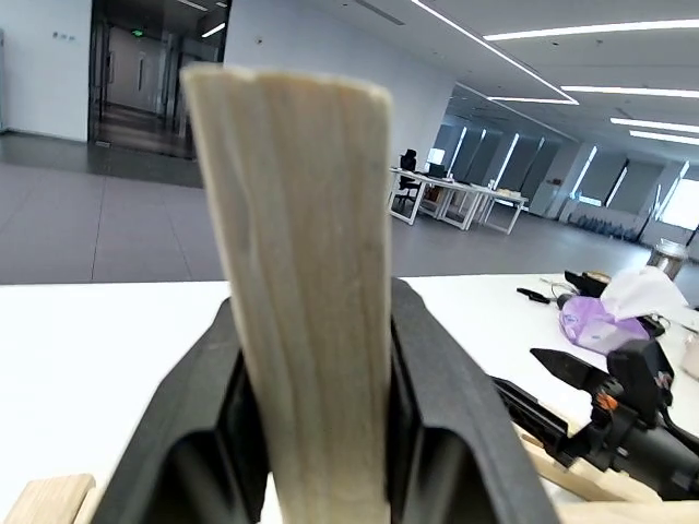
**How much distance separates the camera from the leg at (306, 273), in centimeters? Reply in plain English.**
The leg at (306, 273) sits 5.5 cm from the camera.

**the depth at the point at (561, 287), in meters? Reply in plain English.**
The point at (561, 287) lies at roughly 0.981 m from the camera.

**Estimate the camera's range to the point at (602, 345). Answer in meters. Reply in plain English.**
Relative to the camera, the point at (602, 345) sits at a depth of 0.630 m.

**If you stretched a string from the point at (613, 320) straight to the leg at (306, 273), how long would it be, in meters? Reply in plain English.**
The leg at (306, 273) lies at a distance from the point at (613, 320) of about 0.774 m.

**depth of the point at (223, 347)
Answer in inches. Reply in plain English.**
In camera coordinates, the point at (223, 347) has a depth of 2.5 in.

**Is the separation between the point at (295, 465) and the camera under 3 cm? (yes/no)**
no

